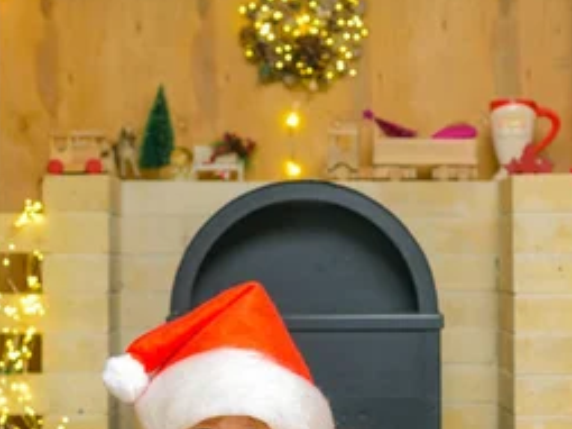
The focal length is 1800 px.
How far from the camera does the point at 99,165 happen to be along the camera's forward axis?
13.1 ft

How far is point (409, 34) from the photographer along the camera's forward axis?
4426mm

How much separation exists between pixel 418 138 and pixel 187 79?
60 cm

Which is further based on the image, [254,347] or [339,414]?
[339,414]

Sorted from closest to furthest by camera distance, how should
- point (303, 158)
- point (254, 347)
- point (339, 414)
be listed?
point (254, 347) → point (339, 414) → point (303, 158)

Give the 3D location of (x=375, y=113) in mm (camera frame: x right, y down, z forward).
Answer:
(219, -246, 4412)

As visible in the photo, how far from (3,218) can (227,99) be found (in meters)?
0.77

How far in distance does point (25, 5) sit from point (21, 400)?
3.54 ft

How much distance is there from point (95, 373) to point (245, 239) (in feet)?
1.43

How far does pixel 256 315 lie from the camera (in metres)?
2.67

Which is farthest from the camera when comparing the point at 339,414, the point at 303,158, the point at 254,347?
the point at 303,158

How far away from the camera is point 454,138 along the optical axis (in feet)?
13.4

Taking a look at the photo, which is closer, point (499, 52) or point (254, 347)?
point (254, 347)

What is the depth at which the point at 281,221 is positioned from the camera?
154 inches

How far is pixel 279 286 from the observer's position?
3.90 metres

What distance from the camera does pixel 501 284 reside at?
4.03 metres

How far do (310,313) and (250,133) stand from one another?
66 cm

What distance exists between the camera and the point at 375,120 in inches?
161

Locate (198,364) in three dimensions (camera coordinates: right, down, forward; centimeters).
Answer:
(-13, 22, 257)

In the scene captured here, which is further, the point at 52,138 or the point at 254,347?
the point at 52,138

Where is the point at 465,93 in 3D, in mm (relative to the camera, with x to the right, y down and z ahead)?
(438, -296, 4423)

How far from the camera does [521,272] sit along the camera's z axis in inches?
153

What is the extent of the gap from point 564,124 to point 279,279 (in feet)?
3.09
